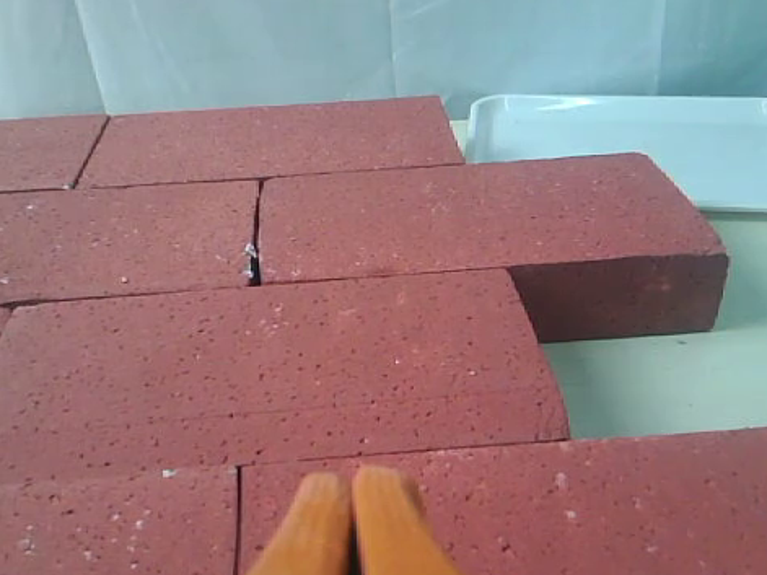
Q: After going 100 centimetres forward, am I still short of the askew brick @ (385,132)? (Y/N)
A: N
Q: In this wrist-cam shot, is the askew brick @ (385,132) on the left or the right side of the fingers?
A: Right
